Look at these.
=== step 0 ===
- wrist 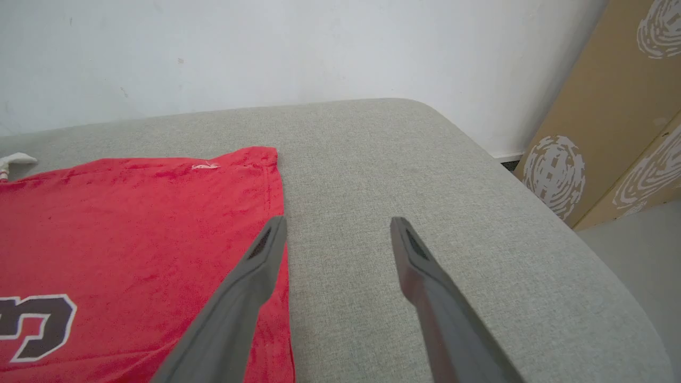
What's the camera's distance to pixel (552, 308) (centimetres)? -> Pixel (552, 308) has a depth from the camera of 19.3 cm.
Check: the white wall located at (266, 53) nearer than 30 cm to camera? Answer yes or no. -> no
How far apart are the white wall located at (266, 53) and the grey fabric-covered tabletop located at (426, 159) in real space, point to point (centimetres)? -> A string stretched from the white wall located at (266, 53) to the grey fabric-covered tabletop located at (426, 159) would measure 39.3 cm.
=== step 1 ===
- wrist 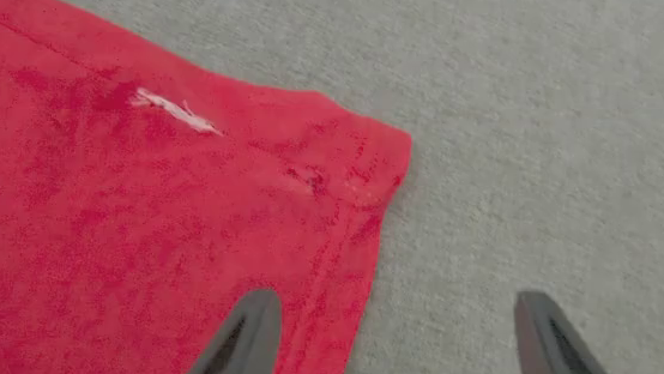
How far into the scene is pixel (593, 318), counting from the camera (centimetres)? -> Measured from the camera, pixel (593, 318) is 19.4 cm away.
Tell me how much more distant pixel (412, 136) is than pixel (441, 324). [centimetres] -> The range offset of pixel (412, 136) beyond pixel (441, 324) is 3.0 cm.
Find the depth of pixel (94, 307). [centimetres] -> Along the camera's viewing axis, pixel (94, 307) is 16.6 cm out.
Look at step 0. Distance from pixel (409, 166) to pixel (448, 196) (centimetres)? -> In the real scene, pixel (448, 196) and pixel (409, 166) are separated by 5.7 cm, point to point.
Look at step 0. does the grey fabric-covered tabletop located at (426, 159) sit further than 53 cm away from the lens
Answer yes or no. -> no
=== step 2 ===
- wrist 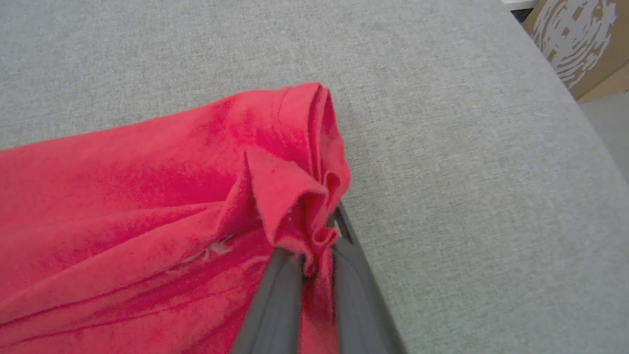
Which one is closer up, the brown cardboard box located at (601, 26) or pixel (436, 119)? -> Between pixel (436, 119) and the brown cardboard box located at (601, 26), the nearer to the camera turns out to be pixel (436, 119).
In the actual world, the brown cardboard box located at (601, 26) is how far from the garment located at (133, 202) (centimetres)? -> Straight-line distance, the brown cardboard box located at (601, 26) to the garment located at (133, 202): 78.8 cm.
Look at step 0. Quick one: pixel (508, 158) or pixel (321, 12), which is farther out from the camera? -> Between pixel (321, 12) and pixel (508, 158), the object deeper in the scene is pixel (508, 158).
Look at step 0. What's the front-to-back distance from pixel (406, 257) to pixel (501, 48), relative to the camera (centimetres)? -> The extra depth of pixel (501, 48) over pixel (406, 257) is 49.1 cm.
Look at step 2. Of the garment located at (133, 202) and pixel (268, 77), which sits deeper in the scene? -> Comparing the garment located at (133, 202) with pixel (268, 77), the object at greater depth is pixel (268, 77).
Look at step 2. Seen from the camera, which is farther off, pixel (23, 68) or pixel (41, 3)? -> As for pixel (23, 68) and pixel (41, 3), the farther away is pixel (41, 3).
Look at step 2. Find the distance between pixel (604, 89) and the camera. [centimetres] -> Seen from the camera, pixel (604, 89) lies at a depth of 54.4 cm.
